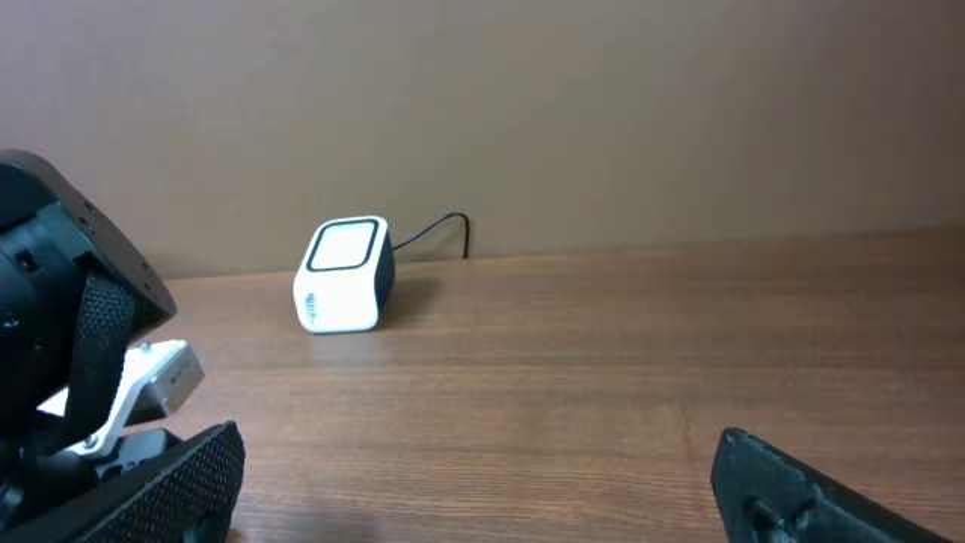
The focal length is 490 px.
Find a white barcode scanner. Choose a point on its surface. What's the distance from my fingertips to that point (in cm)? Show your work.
Where the fingertips would meet: pixel (477, 449), depth ≈ 9.5 cm
White barcode scanner: pixel (347, 272), depth ≈ 50.4 cm
Forward = object depth - fingertip depth = 50.4 - 9.5 = 40.9 cm
Right of the fingertips ≈ -13.4 cm
Down from the fingertips ≈ -3.2 cm
Total distance = sqrt(forward^2 + right^2 + down^2) = sqrt(40.9^2 + (-13.4)^2 + (-3.2)^2) = 43.2 cm
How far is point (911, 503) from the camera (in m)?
0.266
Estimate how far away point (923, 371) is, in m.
0.353
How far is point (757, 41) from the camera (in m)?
0.495
